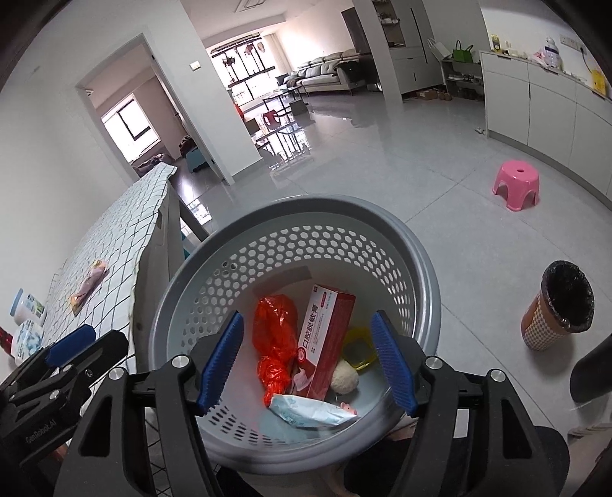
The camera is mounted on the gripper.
What's the camera's distance to the spot at (244, 64), in centimetres? Return JSON.
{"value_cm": 446.2}
how far away is the spot at (295, 357) from the camera in this shot
Use centimetres. Return JSON.
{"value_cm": 32.4}
Find the depth of the spot at (122, 140). Use centimetres. Return JSON.
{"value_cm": 391.2}
Estimate the true distance between the spot at (424, 276) and the spot at (458, 208). Use centimetres. Return JSON.
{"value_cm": 124.6}
How far does the camera sit from the spot at (437, 281), in centimetres? Return JSON.
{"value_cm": 14.2}
Which is more close to camera, the spot at (458, 208) or the spot at (414, 94)? Return JSON.
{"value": "spot at (458, 208)"}
Tell me the distance from the camera to the spot at (424, 276). Use centimetres. Return JSON.
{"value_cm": 14.4}
